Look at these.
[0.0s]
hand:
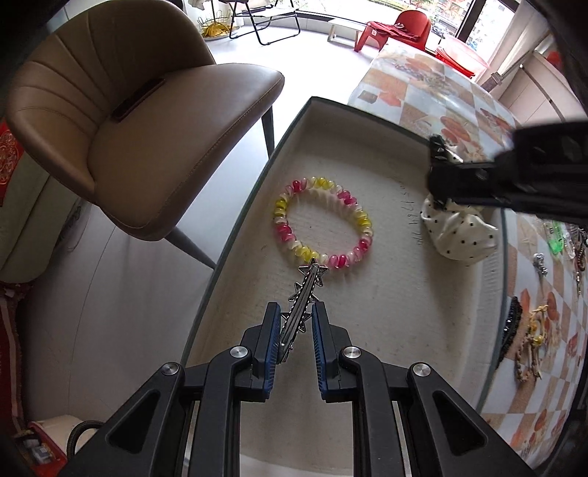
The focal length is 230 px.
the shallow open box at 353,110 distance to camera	16.3 cm.
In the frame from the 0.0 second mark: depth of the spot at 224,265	12.9 cm.
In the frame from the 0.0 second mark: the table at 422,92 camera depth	23.8 cm.
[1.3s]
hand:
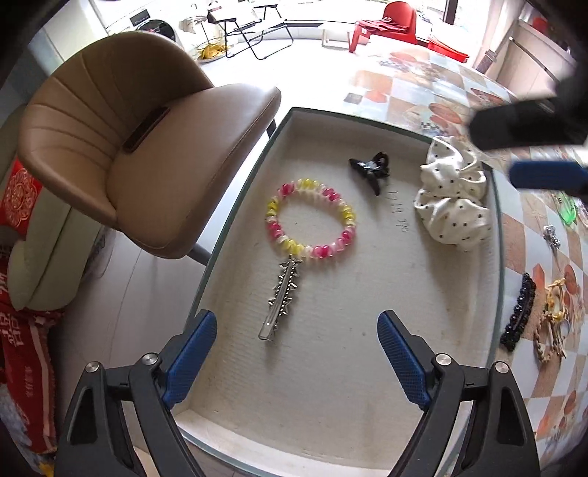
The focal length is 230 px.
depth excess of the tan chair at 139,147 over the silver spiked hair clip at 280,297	28.0 cm.
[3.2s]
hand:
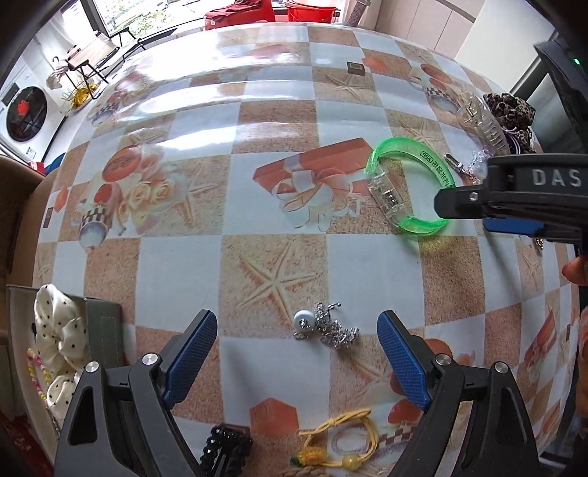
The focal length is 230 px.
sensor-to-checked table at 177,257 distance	13.5 cm.
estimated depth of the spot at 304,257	13.8 cm.
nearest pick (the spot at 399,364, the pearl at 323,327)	The spot at 399,364.
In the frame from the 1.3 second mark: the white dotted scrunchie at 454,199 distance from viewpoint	13.6 cm.
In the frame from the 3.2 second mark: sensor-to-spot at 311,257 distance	13.8 cm.
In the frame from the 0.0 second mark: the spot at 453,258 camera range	14.8 cm.
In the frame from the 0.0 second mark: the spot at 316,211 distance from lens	16.4 cm.
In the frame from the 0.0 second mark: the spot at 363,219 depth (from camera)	15.9 cm.
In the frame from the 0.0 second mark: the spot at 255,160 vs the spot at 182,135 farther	The spot at 255,160.
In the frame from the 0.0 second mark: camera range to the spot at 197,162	32.7 cm.
